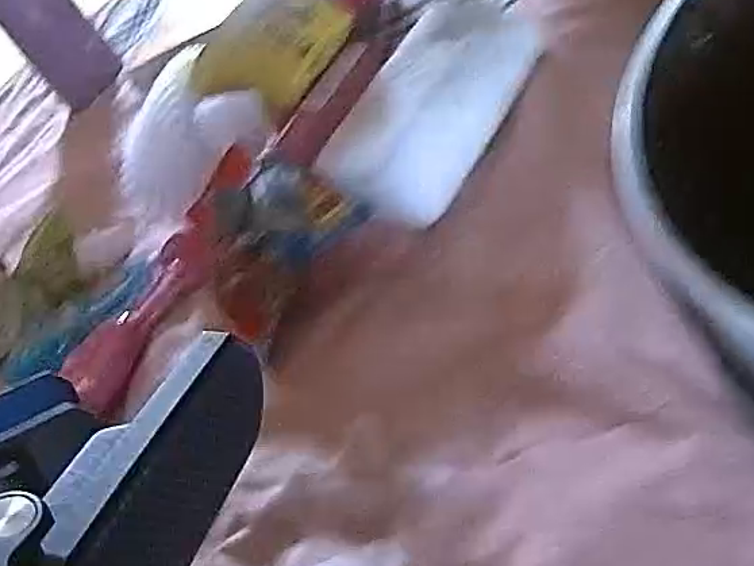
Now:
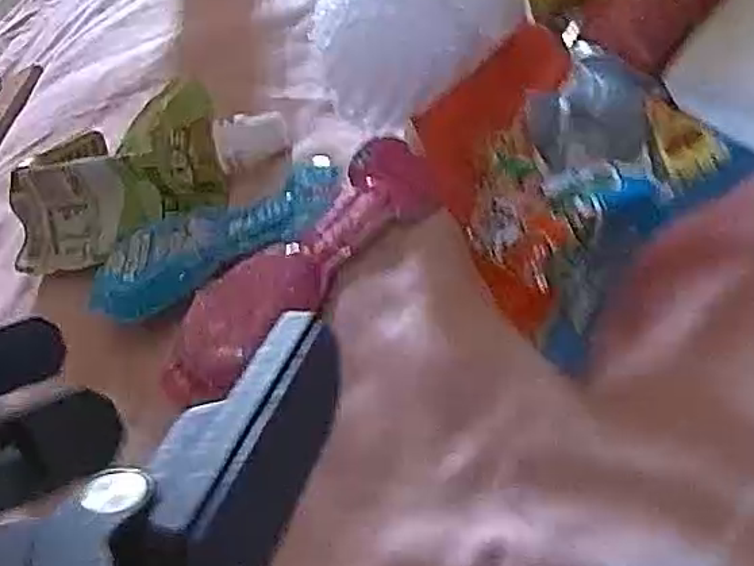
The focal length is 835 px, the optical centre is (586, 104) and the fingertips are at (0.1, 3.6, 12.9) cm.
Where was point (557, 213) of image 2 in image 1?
[254, 266]
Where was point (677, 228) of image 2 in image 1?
[323, 264]
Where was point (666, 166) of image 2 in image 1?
[312, 226]
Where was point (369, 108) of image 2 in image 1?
[164, 214]
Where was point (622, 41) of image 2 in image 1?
[297, 145]
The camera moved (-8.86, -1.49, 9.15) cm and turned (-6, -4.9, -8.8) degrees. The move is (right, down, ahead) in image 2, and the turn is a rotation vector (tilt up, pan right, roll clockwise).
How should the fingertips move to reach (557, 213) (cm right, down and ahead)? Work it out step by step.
Same point in image 1: (254, 266)
Lens distortion: too large to triangulate
Estimated depth ≈ 18.3 cm
Right of the camera = (x − centre x) × depth ÷ focal length = (557 − 586) × 18.3 ÷ 835 = -0.6 cm
Down from the camera = (y − centre y) × depth ÷ focal length = (213 − 104) × 18.3 ÷ 835 = 2.4 cm
Offset = (right, down, depth) − fingertips = (-0.6, 2.4, 18.3) − (0.1, 3.6, 12.9) = (-0.7, -1.2, 5.4) cm
Would the fingertips close on that exact spot? no
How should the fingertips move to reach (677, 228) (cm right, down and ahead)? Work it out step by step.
Same point in image 1: (323, 264)
Lens distortion: small
Without the rotation = (323, 264) rotated by (6, 4.9, 8.8) degrees = (388, 137)
Parallax in x = 388 − 677 = -289 px
Pixels from centre = 388 − 586 = -198 px
Depth = (focal length × move right − pixels from centre × move ahead) ÷ parallax = (835 × (-8.86) − (-198) × 9.15) ÷ (-289) = (-7398.1 − (-1811.7)) ÷ (-289) = -5586.4 ÷ (-289) = 19.3 cm
Right of the camera = (x − centre x) × depth ÷ focal length = (677 − 586) × 19.3 ÷ 835 = 2.1 cm
Down from the camera = (y − centre y) × depth ÷ focal length = (228 − 104) × 19.3 ÷ 835 = 2.9 cm
Offset = (right, down, depth) − fingertips = (2.1, 2.9, 19.3) − (0.1, 3.6, 12.9) = (2.0, -0.7, 6.4) cm
Would the fingertips close on that exact spot? no
